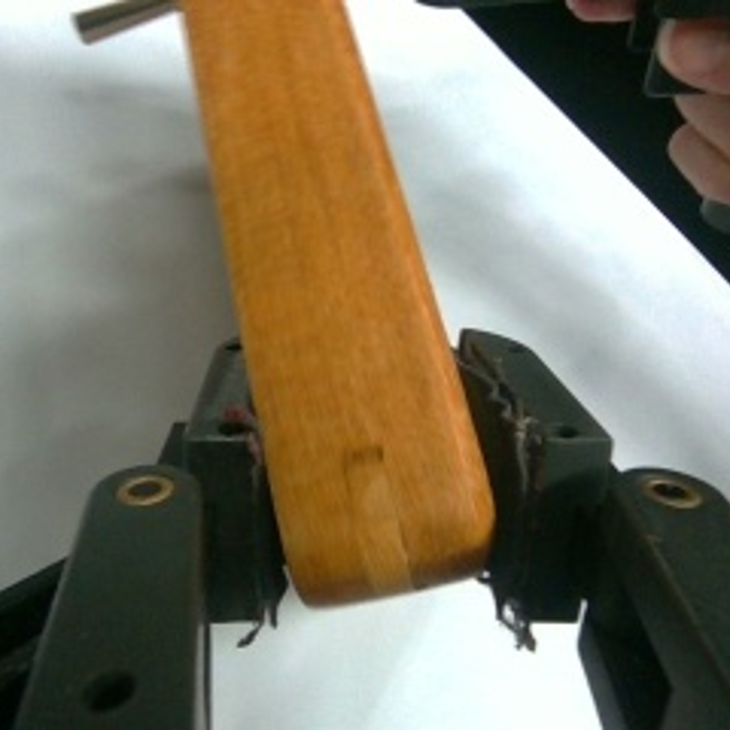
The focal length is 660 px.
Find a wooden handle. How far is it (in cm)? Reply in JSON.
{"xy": [381, 491], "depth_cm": 8.1}
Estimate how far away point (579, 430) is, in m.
0.079
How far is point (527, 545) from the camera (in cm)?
7.9
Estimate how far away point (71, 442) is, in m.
0.154
